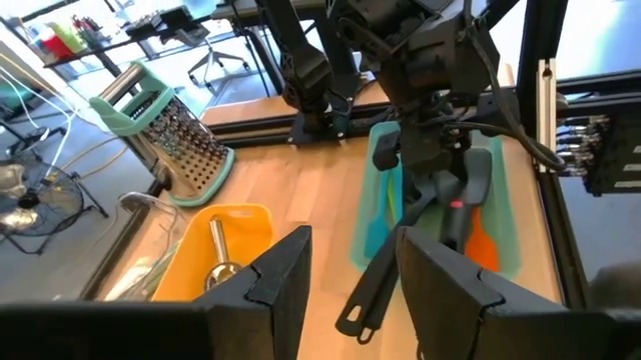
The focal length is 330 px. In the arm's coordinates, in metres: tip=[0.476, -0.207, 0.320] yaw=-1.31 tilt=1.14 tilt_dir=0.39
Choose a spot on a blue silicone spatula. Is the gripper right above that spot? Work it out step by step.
Blue silicone spatula: pixel (377, 234)
Going straight down, the gripper lands: below the image
Gap right in the image ≈ -0.017 m
Gap up in the image ≈ 0.213 m
Image right, in the arm's axes = (cos(yaw), sin(yaw)) = (cos(-1.31), sin(-1.31)) = (0.258, -0.966)
Image up, in the arm's axes = (-sin(yaw), cos(yaw)) = (0.966, 0.258)
Move = gap right · image right + gap up · image up = -0.017 · (0.258, -0.966) + 0.213 · (0.966, 0.258) = (0.201, 0.071) m
Target = tip + move = (0.476, -0.207) + (0.201, 0.071) = (0.677, -0.136) m
Length of the move = √(0.201² + 0.071²) = 0.213 m
Lined up (within 0.02 m)? 0.213 ≥ 0.02, so no
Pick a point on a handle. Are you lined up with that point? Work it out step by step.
Handle: pixel (457, 216)
Going straight down, the gripper lands: below the image
Gap right in the image ≈ 0.090 m
Gap up in the image ≈ 0.193 m
Image right, in the arm's axes = (cos(yaw), sin(yaw)) = (cos(-1.31), sin(-1.31)) = (0.258, -0.966)
Image up, in the arm's axes = (-sin(yaw), cos(yaw)) = (0.966, 0.258)
Move = gap right · image right + gap up · image up = 0.090 · (0.258, -0.966) + 0.193 · (0.966, 0.258) = (0.210, -0.037) m
Target = tip + move = (0.476, -0.207) + (0.210, -0.037) = (0.686, -0.244) m
Length of the move = √(0.210² + (-0.037)²) = 0.213 m
Lined up (within 0.02 m)? 0.213 ≥ 0.02, so no
